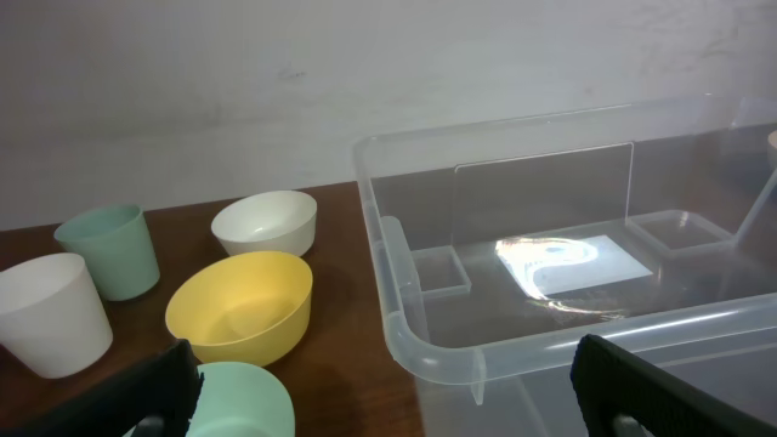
1. Which should be considered closer to the gripper's fingertips, the white bowl located at (265,222) or the yellow bowl located at (238,308)?
the yellow bowl
2. Horizontally in the frame, is the container located at (55,328) to the right or left of the hand?
left
3. The white bowl located at (265,222) doesn't move. Which direction in the frame, up or down, does the container located at (55,328) have to travel to reach it?
up
